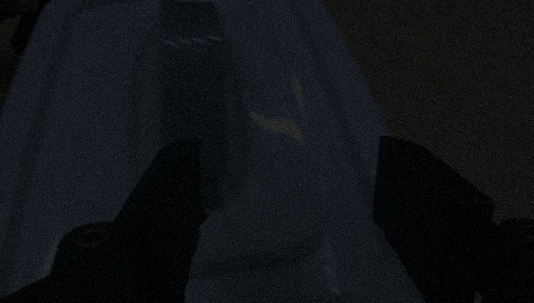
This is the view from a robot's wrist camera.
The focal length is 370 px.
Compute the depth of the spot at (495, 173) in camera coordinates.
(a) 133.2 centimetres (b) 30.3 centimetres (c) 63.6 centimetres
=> b
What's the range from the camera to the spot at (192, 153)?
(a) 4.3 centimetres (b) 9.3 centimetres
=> b
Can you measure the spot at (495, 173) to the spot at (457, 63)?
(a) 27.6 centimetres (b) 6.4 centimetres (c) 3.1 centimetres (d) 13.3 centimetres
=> d
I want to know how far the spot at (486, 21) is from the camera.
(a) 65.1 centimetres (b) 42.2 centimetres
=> b
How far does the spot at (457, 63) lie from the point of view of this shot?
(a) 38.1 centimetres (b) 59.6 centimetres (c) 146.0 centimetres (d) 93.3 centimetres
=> a
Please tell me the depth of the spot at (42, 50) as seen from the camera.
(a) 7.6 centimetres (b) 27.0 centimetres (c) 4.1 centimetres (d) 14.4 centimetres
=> b
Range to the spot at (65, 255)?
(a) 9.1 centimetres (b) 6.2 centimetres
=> b
